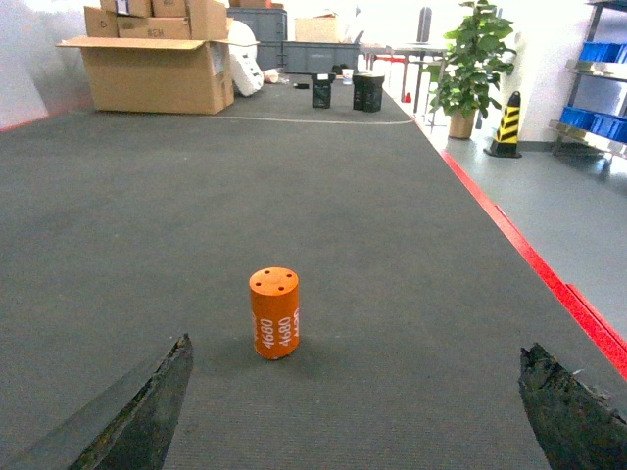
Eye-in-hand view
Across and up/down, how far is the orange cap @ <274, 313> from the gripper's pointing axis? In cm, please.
Go 5.2 centimetres left and 16.0 centimetres down.
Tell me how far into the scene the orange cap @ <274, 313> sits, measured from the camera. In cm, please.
Its depth is about 35.2 centimetres.
